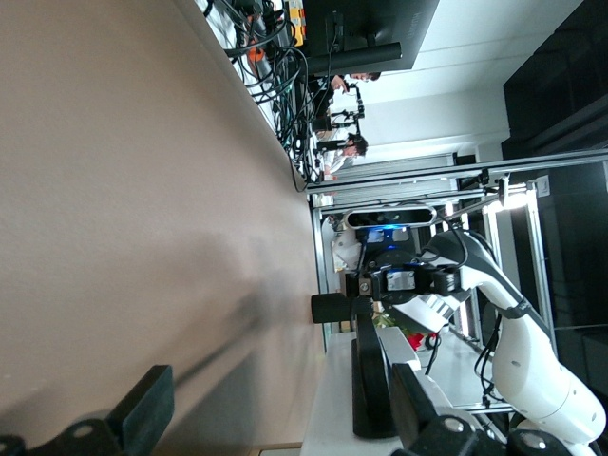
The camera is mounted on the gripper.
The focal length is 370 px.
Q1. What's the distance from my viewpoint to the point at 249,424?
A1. Roughly 17.4 inches

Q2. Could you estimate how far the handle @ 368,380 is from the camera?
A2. Roughly 11.1 inches

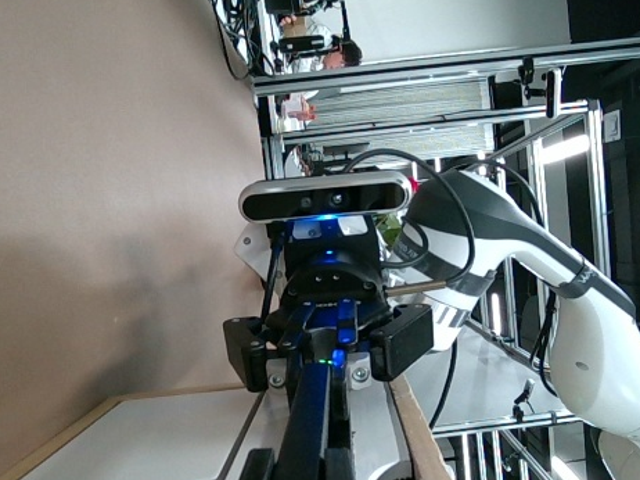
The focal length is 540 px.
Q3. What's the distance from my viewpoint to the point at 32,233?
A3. Roughly 12.3 inches

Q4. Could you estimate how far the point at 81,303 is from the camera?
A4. Roughly 14.1 inches

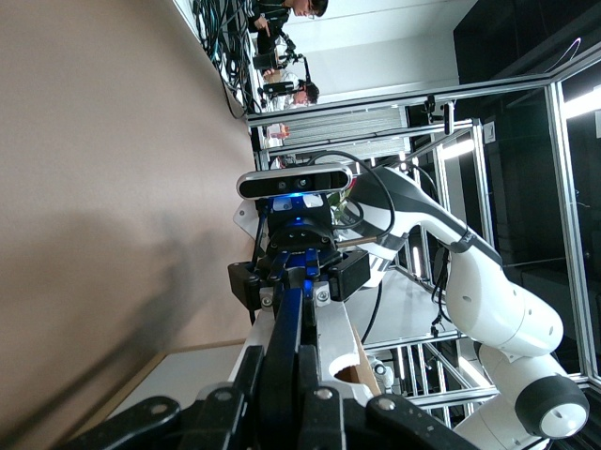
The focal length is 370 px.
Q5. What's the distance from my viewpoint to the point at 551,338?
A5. Roughly 22.4 inches

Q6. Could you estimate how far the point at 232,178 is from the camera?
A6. Roughly 36.3 inches

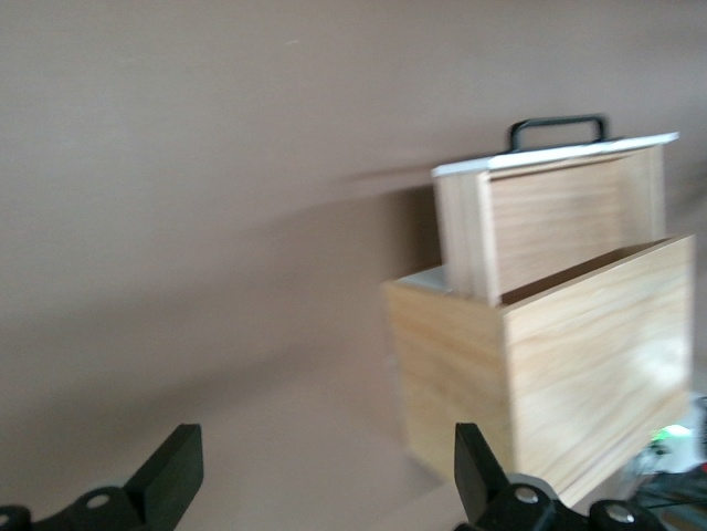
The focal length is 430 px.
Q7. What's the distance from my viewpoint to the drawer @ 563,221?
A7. Roughly 22.8 inches

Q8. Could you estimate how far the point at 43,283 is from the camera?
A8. Roughly 14.8 inches

